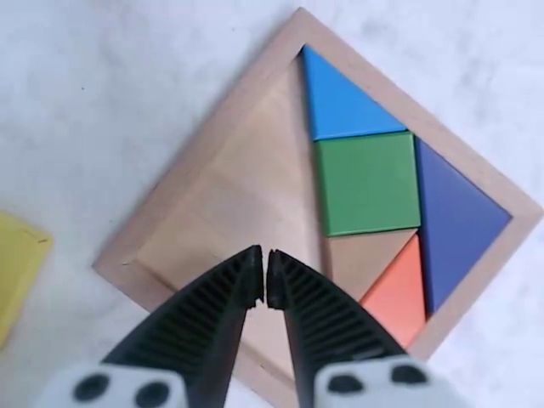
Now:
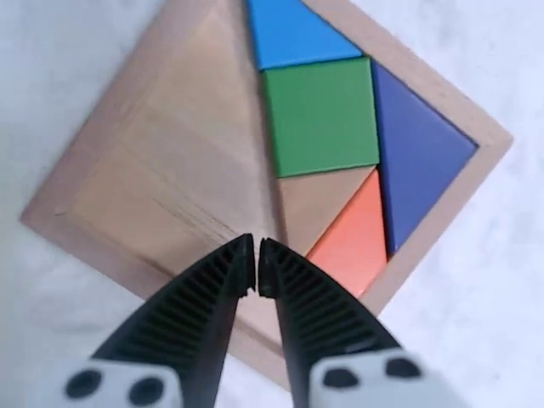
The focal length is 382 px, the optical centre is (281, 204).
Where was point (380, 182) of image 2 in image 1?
[420, 244]
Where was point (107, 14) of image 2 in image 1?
[182, 88]
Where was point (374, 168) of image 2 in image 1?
[415, 231]
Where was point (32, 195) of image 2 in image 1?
[102, 244]
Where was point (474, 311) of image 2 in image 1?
[506, 371]
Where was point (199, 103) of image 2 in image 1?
[258, 168]
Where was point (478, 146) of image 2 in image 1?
[511, 217]
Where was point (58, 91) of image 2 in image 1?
[134, 153]
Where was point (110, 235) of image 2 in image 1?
[170, 283]
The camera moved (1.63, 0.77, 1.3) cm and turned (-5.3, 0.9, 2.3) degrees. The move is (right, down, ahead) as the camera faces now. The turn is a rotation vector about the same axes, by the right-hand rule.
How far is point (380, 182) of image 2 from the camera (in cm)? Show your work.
Same point in image 1: (420, 244)
Lens distortion: small
Without the rotation = (420, 244) rotated by (5.3, -0.9, -2.3) degrees = (413, 203)
Shift in x = 413 - 380 = 33 px
Pixels from centre = 413 - 281 = 132 px
Depth = (focal length * move right - pixels from centre * move ahead) / shift = (382 * 1.63 - 132 * 1.3) / 33 = (622.66 - 171.6) / 33 = 451.06 / 33 = 13.7 cm
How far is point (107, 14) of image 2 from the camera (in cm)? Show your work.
Same point in image 1: (182, 88)
Lens distortion: small
Without the rotation = (182, 88) rotated by (5.3, -0.9, -2.3) degrees = (167, 52)
Shift in x = 167 - 107 = 60 px
Pixels from centre = 167 - 281 = -114 px
Depth = (focal length * move right - pixels from centre * move ahead) / shift = (382 * 1.63 - (-114) * 1.3) / 60 = (622.66 - (-148.2)) / 60 = 770.86 / 60 = 12.8 cm
